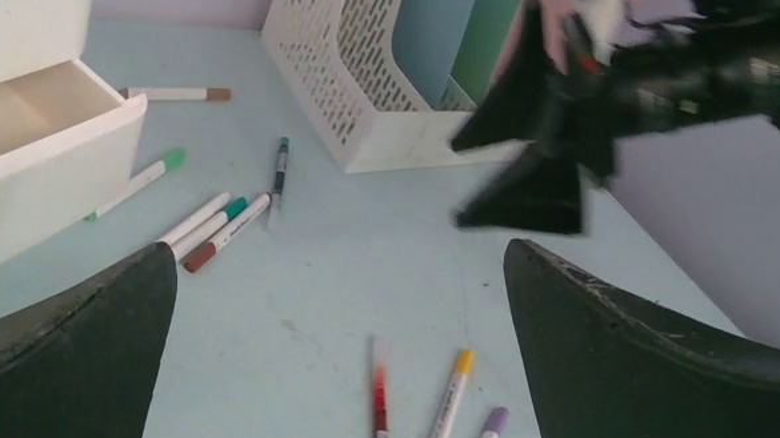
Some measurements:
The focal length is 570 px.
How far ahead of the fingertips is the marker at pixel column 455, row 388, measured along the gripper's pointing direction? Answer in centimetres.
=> 9.4 cm along the approach axis.
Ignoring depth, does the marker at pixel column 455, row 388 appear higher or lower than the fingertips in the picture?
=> In the picture, the marker at pixel column 455, row 388 appears lower than the fingertips.
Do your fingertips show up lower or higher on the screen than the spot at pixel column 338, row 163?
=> The fingertips are lower in the photo.
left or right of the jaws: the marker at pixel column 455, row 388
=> Right for the marker at pixel column 455, row 388.
